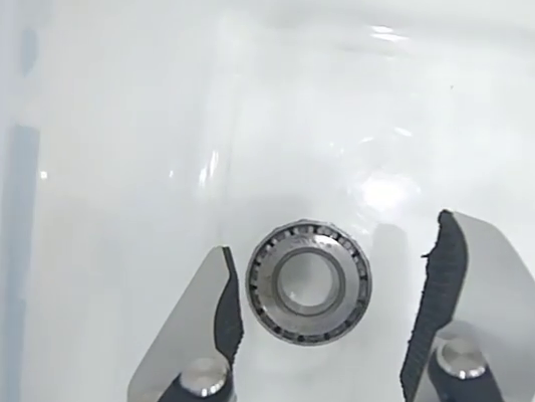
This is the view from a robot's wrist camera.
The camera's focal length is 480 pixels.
Input: Tell me the distance from the camera to the small steel bearing. Answer in millimetres.
Output: Roughly 145 mm.
Input: Can you tell whether the small steel bearing is broader than 17 mm?
Output: Yes.
